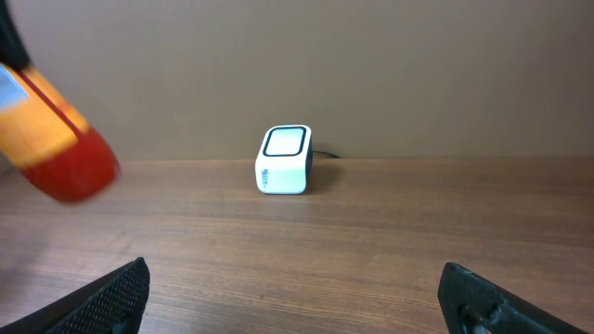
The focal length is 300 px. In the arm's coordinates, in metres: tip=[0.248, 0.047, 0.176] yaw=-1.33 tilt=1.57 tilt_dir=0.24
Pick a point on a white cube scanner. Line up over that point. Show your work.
White cube scanner: at (285, 156)
Spot straight below the gripper: below the picture
Error right in the picture ≈ -0.032 m
Error up in the picture ≈ 0.404 m
Picture right, in the arm's axes = (cos(yaw), sin(yaw)) = (cos(-1.33), sin(-1.33)) = (0.238, -0.971)
Picture up, in the arm's axes = (-sin(yaw), cos(yaw)) = (0.971, 0.238)
Move = error right · picture right + error up · picture up = -0.032 · (0.238, -0.971) + 0.404 · (0.971, 0.238) = (0.385, 0.127) m
New position = tip + move = (0.248, 0.047) + (0.385, 0.127) = (0.633, 0.174) m
Distance to move = √(0.385² + 0.127²) = 0.405 m
Already lined up (within 0.02 m)? 0.405 ≥ 0.02, so no
